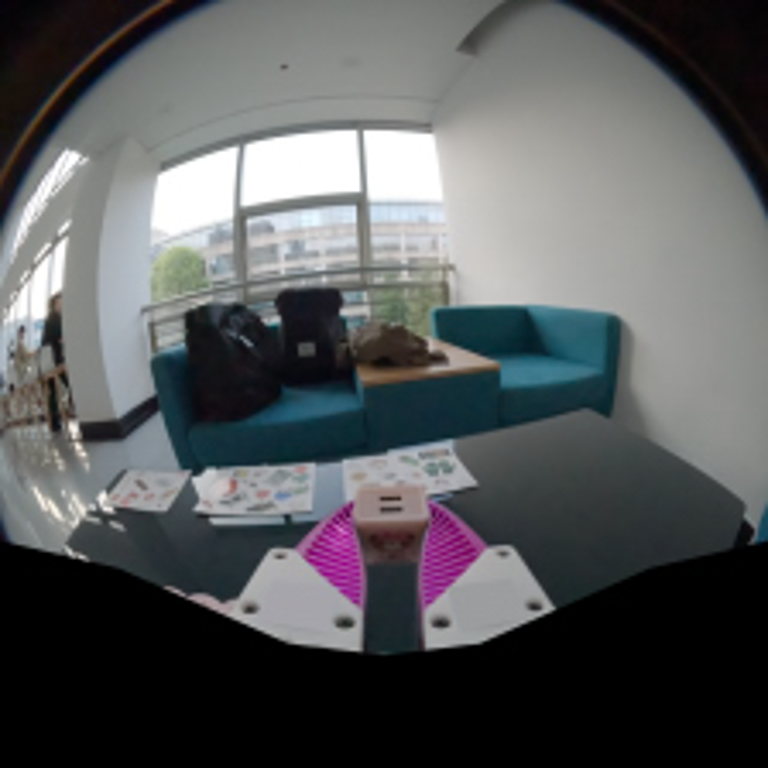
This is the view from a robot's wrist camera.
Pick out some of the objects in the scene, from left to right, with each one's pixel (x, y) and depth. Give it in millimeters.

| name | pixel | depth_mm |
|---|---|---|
| black backpack | [234, 358] | 873 |
| sticker sheet | [241, 488] | 480 |
| black backpack | [313, 334] | 1257 |
| sticker sheet | [375, 471] | 527 |
| brown bag | [396, 344] | 992 |
| wooden side table | [406, 406] | 915 |
| sticker sheet | [437, 468] | 525 |
| teal sofa | [550, 361] | 1330 |

